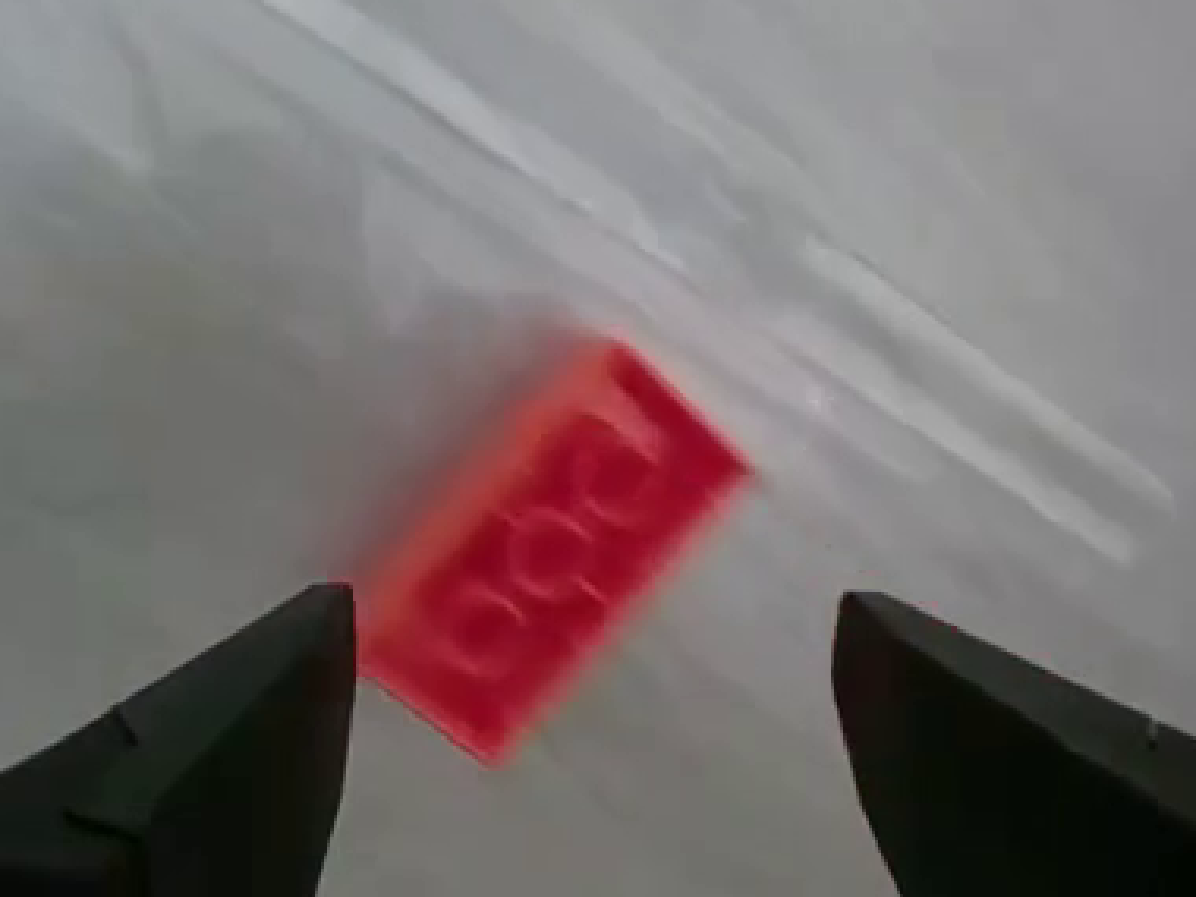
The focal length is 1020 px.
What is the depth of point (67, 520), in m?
0.165
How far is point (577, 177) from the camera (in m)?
0.171
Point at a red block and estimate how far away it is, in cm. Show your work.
Pixel: (498, 593)
Edges: (406, 703), (676, 396)
Apparent size = sqrt((676 - 406)^2 + (703 - 396)^2) = 409 px
Physical size ≈ 6.3 cm
Depth = focal length * physical size / apparent size = 1020 * 6.3 / 409 = 15.7 cm
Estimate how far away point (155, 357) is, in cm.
16.3
